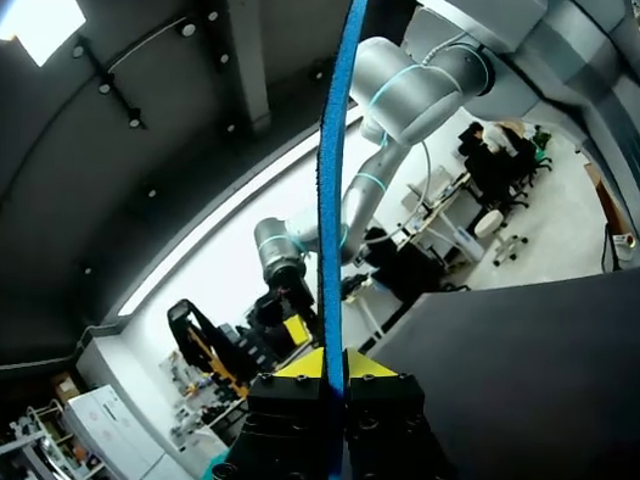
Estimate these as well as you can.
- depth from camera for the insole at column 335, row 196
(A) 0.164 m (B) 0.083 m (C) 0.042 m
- B
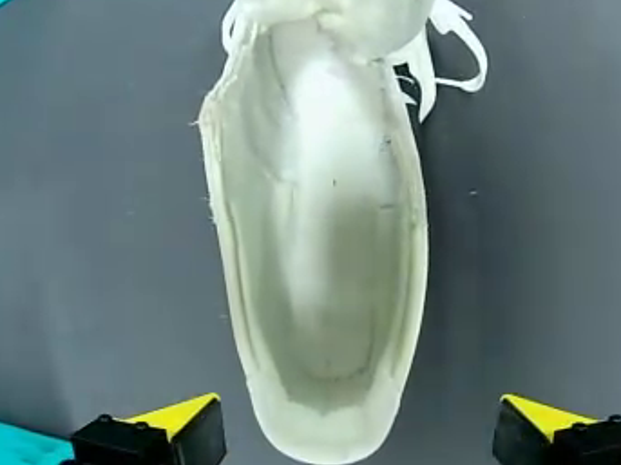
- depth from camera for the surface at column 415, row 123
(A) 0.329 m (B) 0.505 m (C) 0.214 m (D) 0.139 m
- C
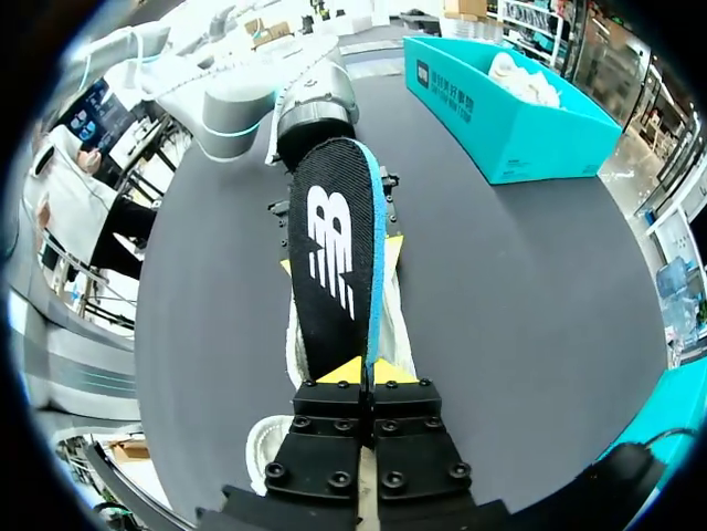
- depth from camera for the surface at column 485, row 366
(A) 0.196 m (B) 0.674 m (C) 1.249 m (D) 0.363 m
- A
